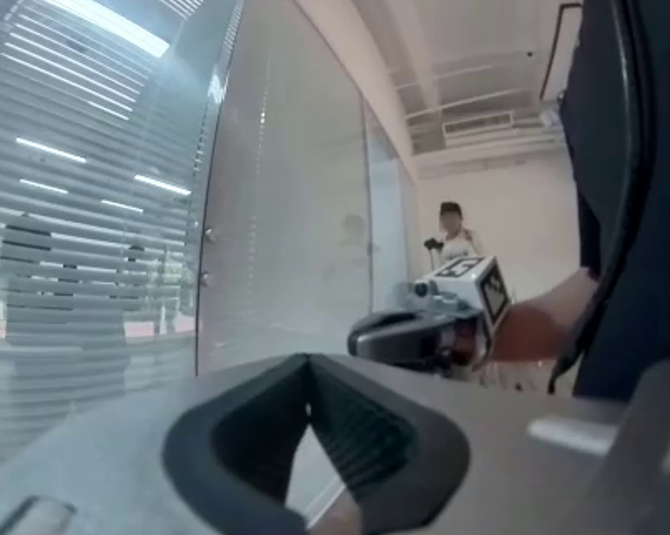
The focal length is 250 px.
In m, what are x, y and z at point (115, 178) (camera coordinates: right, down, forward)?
(-0.383, -0.149, 0.320)

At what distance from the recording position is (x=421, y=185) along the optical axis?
348.3cm

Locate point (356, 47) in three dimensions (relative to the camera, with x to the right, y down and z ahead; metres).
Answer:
(0.233, -1.667, 1.508)

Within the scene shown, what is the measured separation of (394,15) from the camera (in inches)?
69.46

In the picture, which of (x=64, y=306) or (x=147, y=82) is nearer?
(x=64, y=306)

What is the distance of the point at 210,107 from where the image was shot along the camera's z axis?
485mm

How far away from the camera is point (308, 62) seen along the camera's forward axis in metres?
0.910

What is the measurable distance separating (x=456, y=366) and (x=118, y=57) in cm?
74.8

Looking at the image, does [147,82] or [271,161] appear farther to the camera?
[271,161]

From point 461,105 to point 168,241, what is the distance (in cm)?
393.3

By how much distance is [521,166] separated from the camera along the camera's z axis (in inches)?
119.82

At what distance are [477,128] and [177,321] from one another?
162.20 inches

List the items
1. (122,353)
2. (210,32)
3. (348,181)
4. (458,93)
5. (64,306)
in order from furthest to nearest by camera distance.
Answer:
(458,93) > (348,181) > (210,32) > (122,353) > (64,306)

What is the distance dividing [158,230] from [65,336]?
0.251 m

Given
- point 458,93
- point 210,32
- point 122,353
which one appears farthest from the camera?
point 458,93

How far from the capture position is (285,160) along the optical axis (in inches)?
29.59

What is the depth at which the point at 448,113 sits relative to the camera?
3140 mm

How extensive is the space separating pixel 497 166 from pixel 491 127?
22.60 inches

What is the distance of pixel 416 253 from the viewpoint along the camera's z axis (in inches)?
108.87

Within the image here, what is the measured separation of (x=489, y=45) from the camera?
2.006 metres

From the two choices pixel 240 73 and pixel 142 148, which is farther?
pixel 240 73

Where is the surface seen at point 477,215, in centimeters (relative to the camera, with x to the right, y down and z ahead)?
(193.6, -65.1, 319.0)

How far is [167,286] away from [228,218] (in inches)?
8.57
